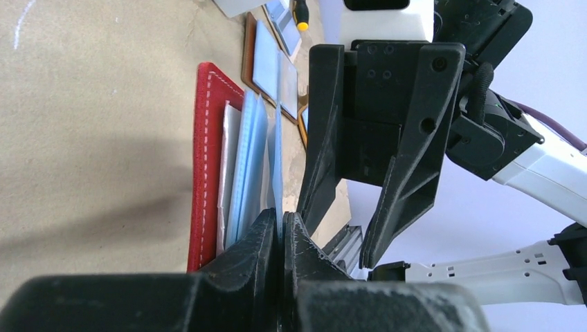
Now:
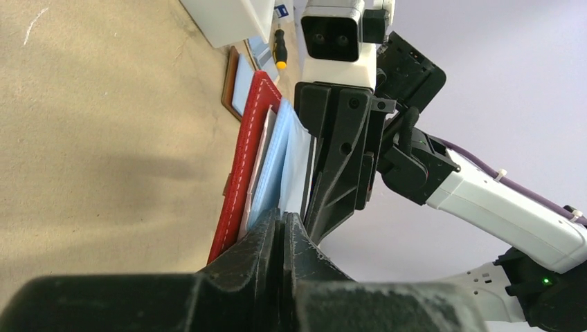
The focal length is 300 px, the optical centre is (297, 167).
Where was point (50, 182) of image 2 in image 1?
[68, 200]
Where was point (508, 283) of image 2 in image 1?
[566, 266]
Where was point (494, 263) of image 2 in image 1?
[549, 242]
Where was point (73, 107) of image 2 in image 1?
[81, 113]
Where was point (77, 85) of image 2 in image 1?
[81, 87]
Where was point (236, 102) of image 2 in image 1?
[257, 78]
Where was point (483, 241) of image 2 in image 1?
[528, 206]
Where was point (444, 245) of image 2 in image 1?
[483, 211]
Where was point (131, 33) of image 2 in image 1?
[134, 15]
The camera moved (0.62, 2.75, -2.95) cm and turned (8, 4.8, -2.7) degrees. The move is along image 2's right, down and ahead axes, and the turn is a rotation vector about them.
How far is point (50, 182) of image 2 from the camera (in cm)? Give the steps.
Same point in image 1: (68, 200)
Lens distortion: small
Corrected for the turn = (68, 200) rotated by (-8, -4.8, 2.7) degrees = (16, 235)
Disparity in y = 235 - 182 = 53 px
Pixels from centre = 235 - 167 = 68 px
Depth = (focal length * move down - pixels from centre * move ahead) / disparity = (300 * 2.75 - 68 * (-2.95)) / 53 = (825 - (-200.6)) / 53 = 1025.6 / 53 = 19.4 cm
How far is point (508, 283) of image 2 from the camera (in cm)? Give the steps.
Same point in image 1: (566, 266)
Lens distortion: small
Corrected for the turn = (566, 266) rotated by (-8, -4.8, 2.7) degrees = (532, 318)
Disparity in y = 318 - 283 = 35 px
Pixels from centre = 318 - 167 = 151 px
Depth = (focal length * move down - pixels from centre * move ahead) / disparity = (300 * 2.75 - 151 * (-2.95)) / 35 = (825 - (-445.45)) / 35 = 1270.45 / 35 = 36.3 cm
